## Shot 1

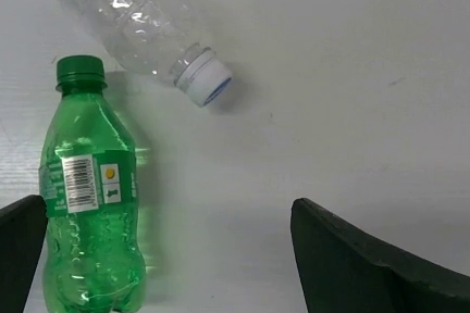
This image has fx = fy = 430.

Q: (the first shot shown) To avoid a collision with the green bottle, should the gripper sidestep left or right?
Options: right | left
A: right
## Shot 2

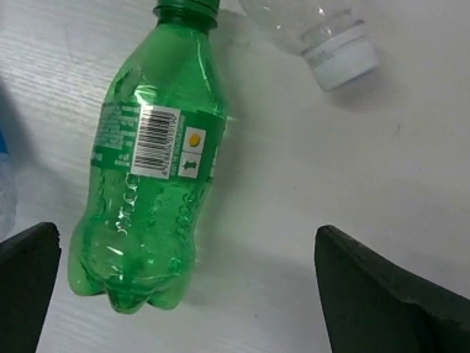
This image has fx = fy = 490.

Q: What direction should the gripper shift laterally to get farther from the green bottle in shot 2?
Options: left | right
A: right
